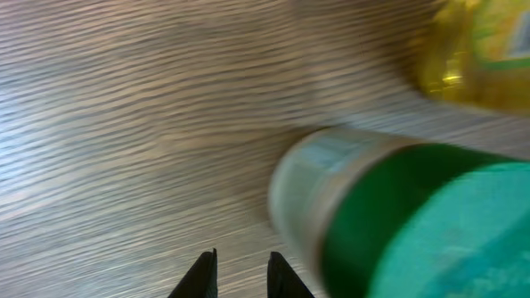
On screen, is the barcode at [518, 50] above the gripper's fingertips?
Yes
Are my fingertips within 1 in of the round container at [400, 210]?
No
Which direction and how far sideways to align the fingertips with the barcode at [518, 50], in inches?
Right: 4.2 in
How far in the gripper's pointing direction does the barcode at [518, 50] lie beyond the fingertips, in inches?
1.8 in
